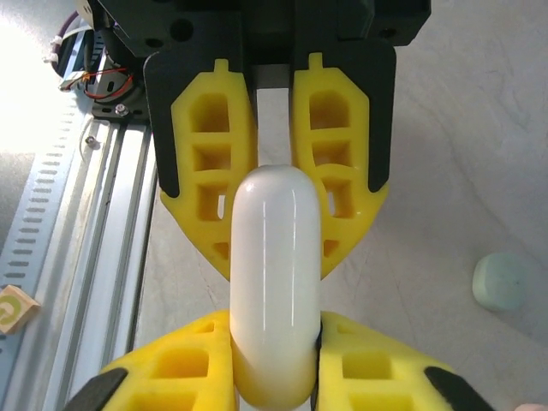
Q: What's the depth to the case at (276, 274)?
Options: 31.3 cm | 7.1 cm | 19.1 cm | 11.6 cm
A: 7.1 cm
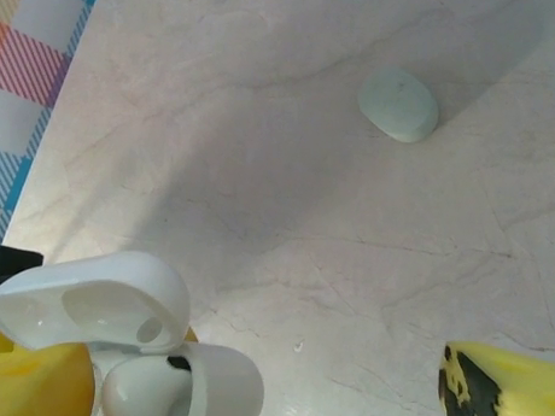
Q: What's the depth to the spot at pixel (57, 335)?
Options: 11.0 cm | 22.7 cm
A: 11.0 cm
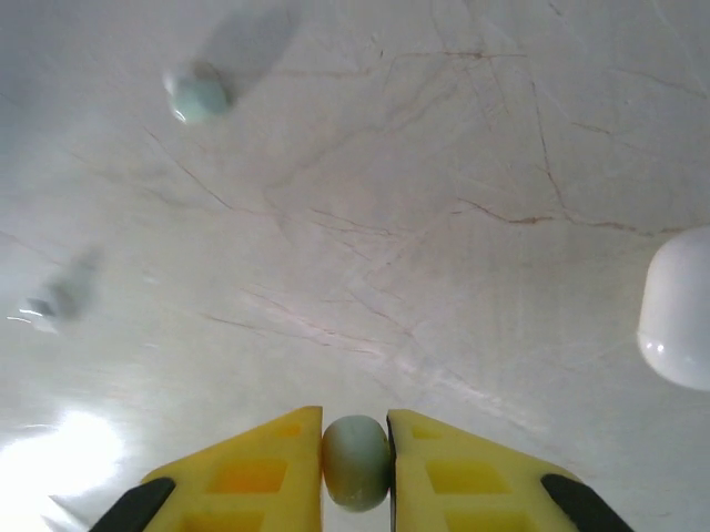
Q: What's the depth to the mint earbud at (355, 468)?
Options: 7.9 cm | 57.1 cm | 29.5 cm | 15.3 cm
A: 7.9 cm
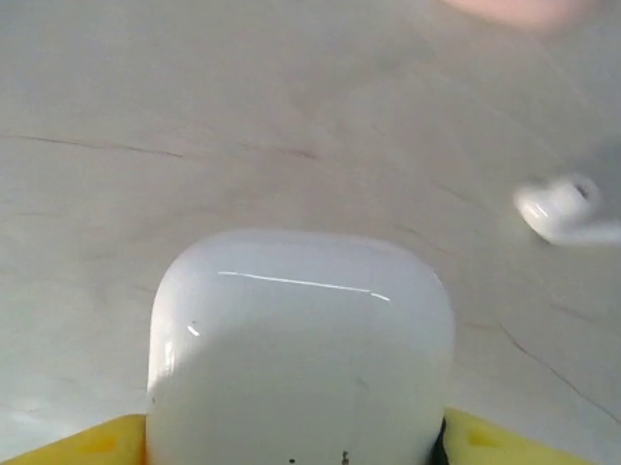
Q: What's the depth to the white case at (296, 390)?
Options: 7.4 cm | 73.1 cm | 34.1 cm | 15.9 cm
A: 7.4 cm
